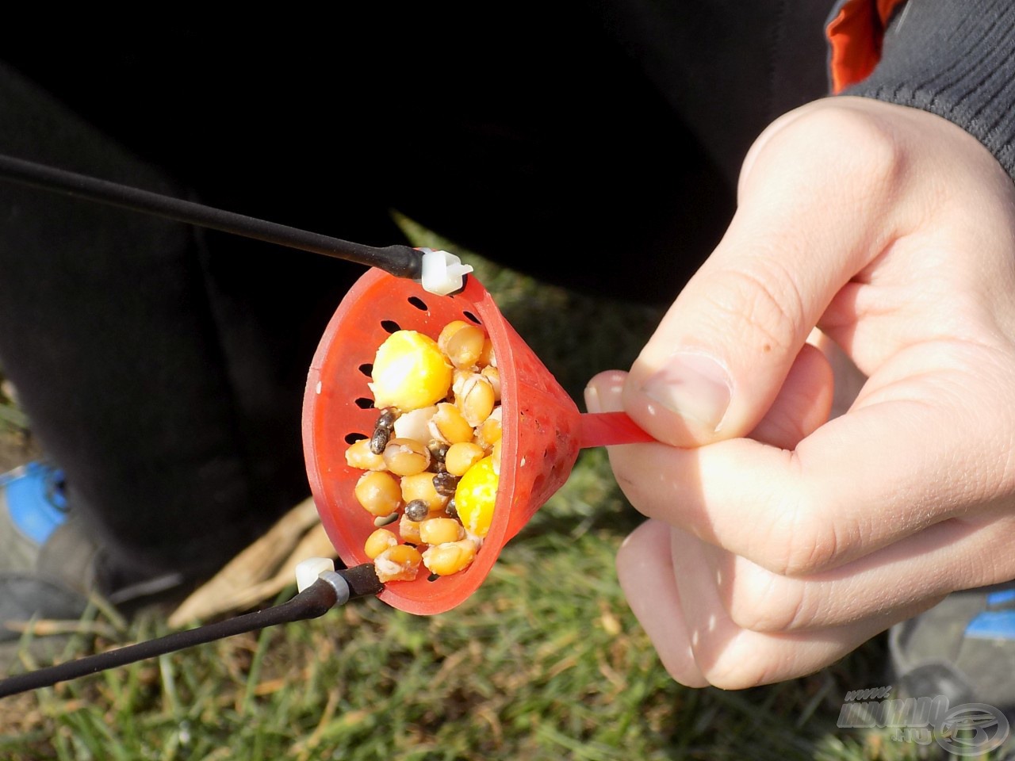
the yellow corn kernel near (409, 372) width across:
14 mm.
